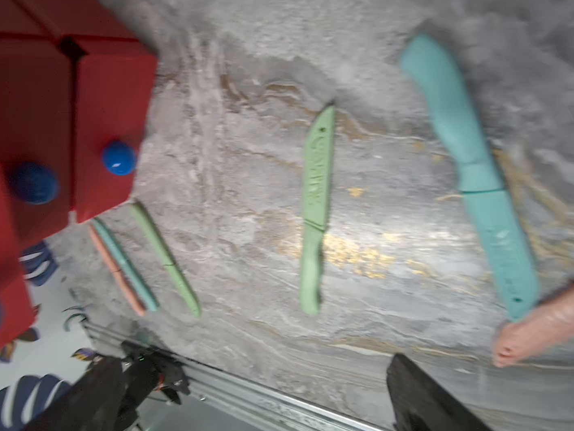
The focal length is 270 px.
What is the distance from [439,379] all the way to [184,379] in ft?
1.344

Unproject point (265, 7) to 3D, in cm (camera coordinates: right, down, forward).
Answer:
(-1.6, -13.1, 18.3)

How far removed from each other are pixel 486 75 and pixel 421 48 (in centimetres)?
3.5

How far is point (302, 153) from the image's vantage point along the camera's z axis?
0.212 meters

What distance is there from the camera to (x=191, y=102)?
24.0 cm

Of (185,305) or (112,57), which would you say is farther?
(185,305)

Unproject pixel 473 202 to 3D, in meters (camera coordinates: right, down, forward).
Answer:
(0.105, -0.007, 0.170)

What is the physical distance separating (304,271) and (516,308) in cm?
14.5

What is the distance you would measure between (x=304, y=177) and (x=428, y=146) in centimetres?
8.4

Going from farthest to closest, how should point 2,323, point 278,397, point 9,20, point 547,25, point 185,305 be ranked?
point 185,305, point 278,397, point 2,323, point 9,20, point 547,25

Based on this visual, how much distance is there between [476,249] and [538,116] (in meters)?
0.075

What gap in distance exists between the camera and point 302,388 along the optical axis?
0.329m

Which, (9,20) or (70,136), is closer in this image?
(9,20)

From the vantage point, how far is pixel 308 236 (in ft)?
0.782

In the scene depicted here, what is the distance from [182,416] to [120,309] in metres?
0.255

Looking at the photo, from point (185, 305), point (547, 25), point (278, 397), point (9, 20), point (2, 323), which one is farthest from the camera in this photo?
point (185, 305)

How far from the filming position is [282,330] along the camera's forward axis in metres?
0.305

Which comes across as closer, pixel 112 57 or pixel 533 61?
pixel 533 61

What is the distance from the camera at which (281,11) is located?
18.0 cm

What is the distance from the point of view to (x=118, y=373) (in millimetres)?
84

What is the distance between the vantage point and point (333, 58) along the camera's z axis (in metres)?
0.178

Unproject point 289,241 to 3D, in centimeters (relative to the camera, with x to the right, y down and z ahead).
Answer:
(0.0, 2.2, 25.2)

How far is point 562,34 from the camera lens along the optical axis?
0.137 meters
